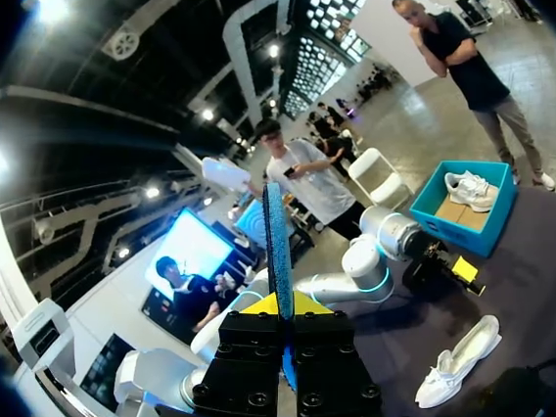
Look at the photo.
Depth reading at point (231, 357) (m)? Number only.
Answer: 0.07
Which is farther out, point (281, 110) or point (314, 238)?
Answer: point (281, 110)
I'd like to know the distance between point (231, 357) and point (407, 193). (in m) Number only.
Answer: 2.54
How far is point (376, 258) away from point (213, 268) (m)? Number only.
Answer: 1.92
